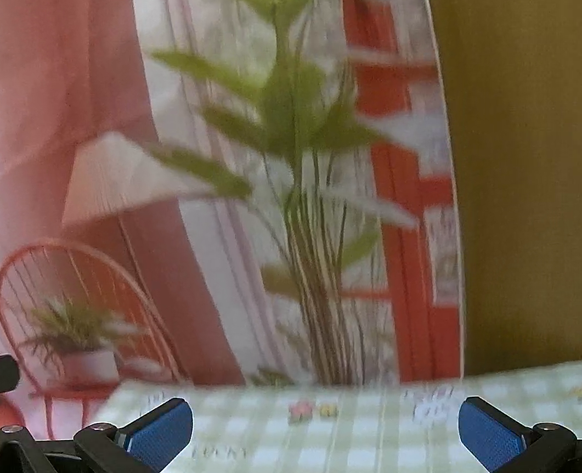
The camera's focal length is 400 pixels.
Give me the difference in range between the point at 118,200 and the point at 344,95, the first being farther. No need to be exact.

Just about 94 millimetres.

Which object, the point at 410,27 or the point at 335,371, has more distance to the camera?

The point at 335,371 sits farther back.

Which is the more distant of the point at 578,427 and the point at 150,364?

the point at 150,364

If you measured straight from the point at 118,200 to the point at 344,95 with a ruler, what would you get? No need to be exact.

Roughly 373 millimetres.

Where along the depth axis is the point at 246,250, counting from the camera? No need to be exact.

It's roughly 623 millimetres from the lens.

